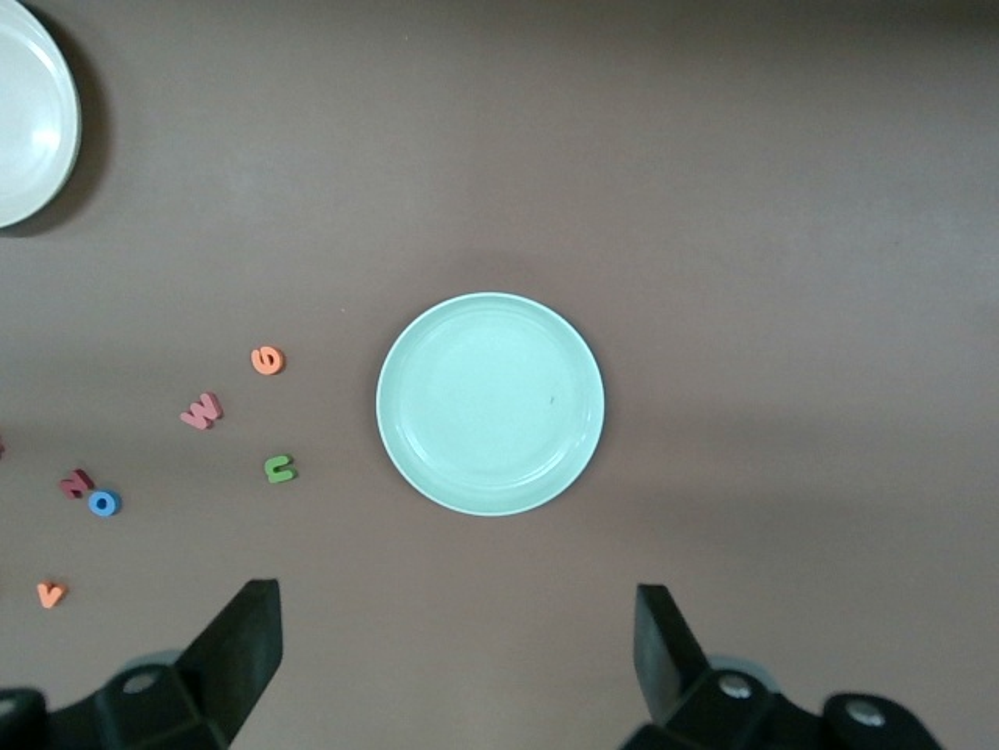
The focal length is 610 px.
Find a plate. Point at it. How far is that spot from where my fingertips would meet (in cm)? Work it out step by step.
Where the fingertips would meet: pixel (463, 597), depth: about 16.4 cm
Plate: pixel (490, 386), depth: about 54.7 cm
Ahead = object depth - fingertip depth = 54.7 - 16.4 = 38.3 cm
Right of the fingertips: about 0.0 cm
Down from the fingertips: about -5.1 cm
Total distance = sqrt(ahead^2 + right^2 + down^2) = sqrt(38.3^2 + 0.0^2 + (-5.1)^2) = 38.6 cm
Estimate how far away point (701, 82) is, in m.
0.505
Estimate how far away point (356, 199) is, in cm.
52.7
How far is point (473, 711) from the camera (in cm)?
60.6
